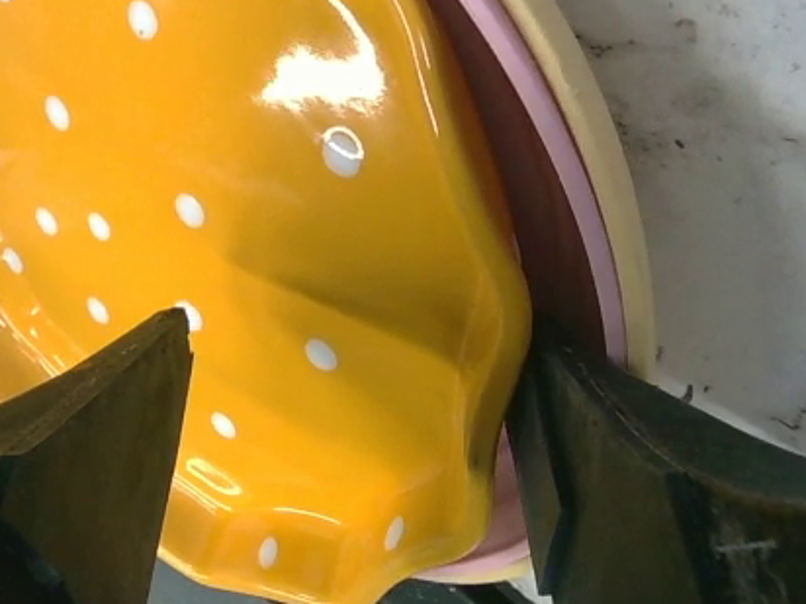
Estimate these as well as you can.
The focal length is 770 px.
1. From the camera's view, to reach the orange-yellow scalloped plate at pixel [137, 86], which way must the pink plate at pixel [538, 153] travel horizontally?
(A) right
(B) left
(B) left
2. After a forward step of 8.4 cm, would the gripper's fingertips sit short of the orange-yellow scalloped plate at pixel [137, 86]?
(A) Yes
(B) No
(B) No
